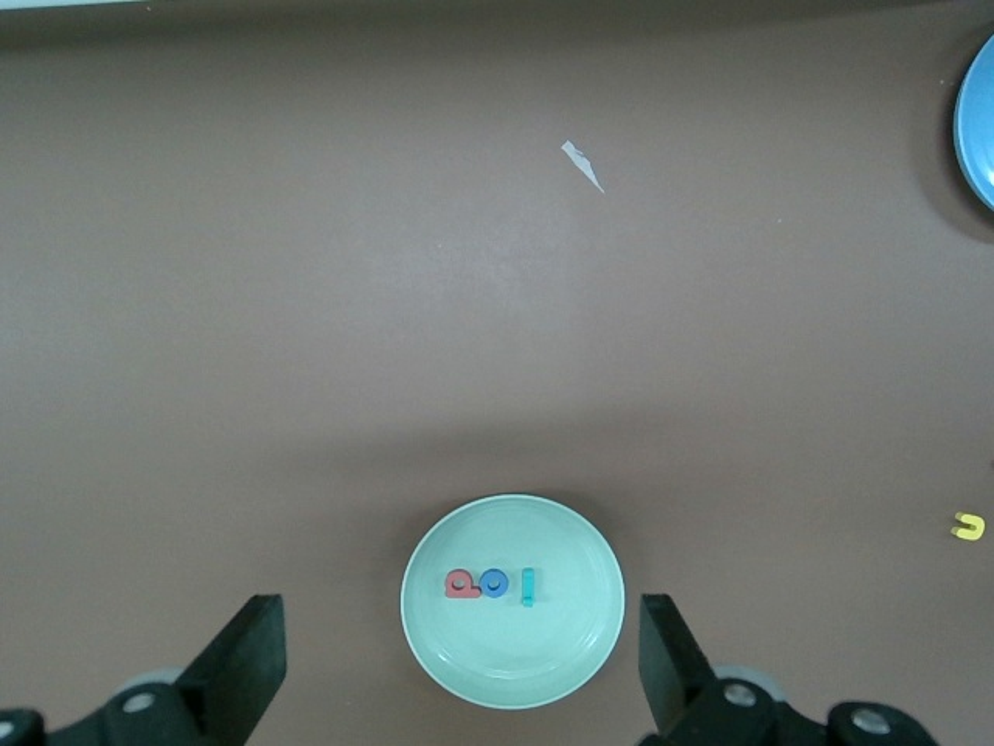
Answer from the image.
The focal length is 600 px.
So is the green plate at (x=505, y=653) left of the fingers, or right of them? right
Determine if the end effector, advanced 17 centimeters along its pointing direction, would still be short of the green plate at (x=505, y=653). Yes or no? Yes
